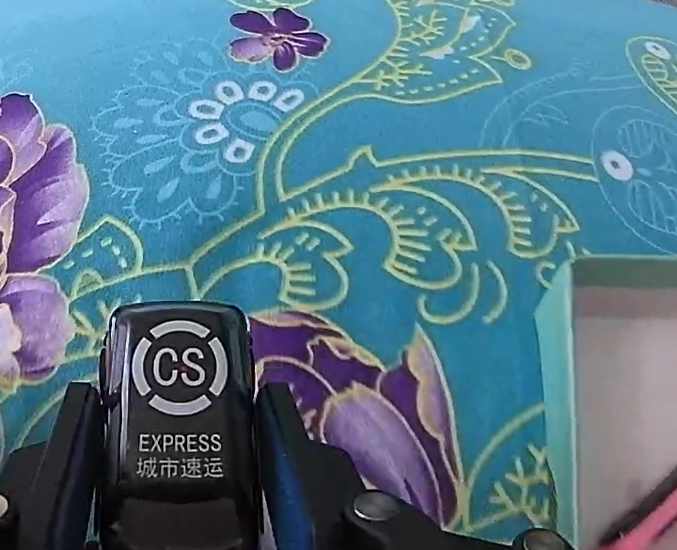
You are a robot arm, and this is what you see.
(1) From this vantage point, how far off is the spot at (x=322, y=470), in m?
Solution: 0.092 meters
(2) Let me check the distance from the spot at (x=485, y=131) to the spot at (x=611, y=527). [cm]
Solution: 14.8 centimeters
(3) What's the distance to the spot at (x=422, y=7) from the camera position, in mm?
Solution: 257 millimeters
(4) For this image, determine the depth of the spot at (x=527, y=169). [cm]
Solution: 21.1 centimeters
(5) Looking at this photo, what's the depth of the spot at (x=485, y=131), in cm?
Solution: 21.8 centimeters
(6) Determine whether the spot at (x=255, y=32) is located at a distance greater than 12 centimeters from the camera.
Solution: yes
